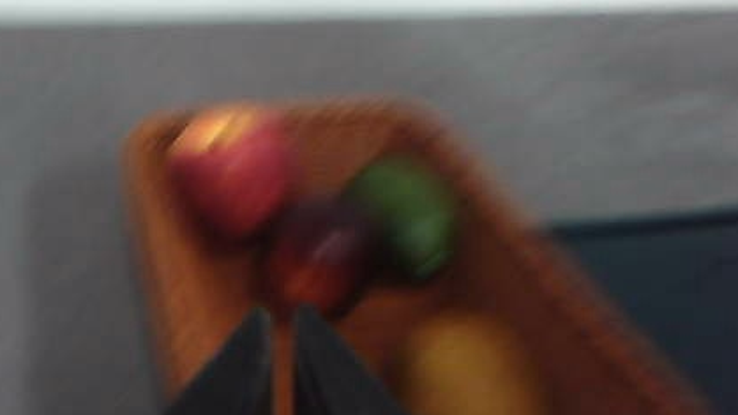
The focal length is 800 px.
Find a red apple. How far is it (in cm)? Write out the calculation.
Location: (327, 242)
Edge pixels: (273, 244), (366, 277)
Size in the image = sqrt((366 - 273)^2 + (277 - 244)^2) = 99 px
Actual size: about 4.9 cm
Depth = focal length * actual size / size in the image = 800 * 4.9 / 99 = 39.6 cm
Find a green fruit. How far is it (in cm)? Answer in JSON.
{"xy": [405, 198], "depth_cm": 43.1}
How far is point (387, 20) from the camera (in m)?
0.809
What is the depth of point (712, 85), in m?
0.742
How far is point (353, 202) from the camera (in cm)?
44.2
